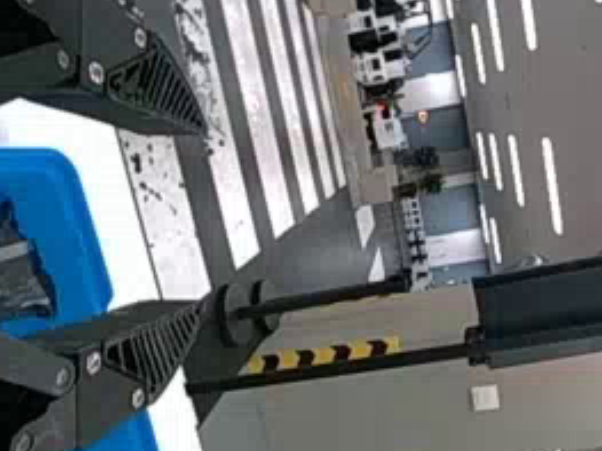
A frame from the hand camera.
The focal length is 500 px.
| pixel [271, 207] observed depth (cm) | 346 |
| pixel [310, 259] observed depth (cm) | 420 |
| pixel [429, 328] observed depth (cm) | 250 |
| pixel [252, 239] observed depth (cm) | 302 |
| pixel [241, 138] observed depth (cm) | 314 |
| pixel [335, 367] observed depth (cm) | 170 |
